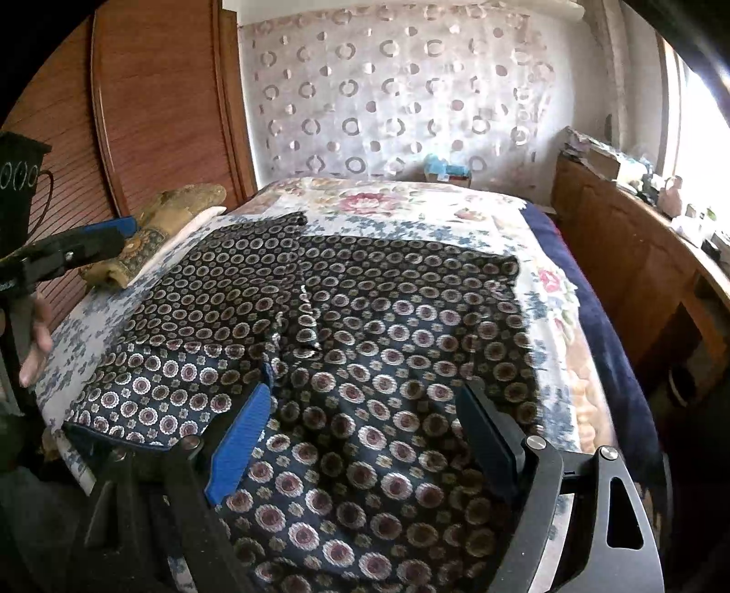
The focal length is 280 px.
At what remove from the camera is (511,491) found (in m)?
0.060

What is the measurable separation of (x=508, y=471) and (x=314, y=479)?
124 millimetres

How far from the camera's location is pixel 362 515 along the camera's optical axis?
0.428ft

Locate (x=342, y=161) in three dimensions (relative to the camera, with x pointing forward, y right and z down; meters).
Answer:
(1.951, -0.146, -1.141)

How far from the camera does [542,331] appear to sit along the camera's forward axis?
0.773 ft

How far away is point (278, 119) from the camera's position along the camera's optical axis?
1.802 meters

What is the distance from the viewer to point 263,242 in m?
0.341

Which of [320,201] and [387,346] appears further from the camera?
[320,201]

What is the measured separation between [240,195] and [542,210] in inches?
77.14

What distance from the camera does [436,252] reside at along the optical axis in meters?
0.307

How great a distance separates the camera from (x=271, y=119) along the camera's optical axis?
1.805m

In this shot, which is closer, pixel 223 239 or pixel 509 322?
pixel 509 322

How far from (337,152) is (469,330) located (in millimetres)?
2095

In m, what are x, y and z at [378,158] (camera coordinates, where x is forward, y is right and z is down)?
(1.878, 0.124, -1.131)

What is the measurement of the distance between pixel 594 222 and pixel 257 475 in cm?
180.6

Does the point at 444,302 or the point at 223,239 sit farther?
the point at 223,239

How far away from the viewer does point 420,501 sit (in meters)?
0.134
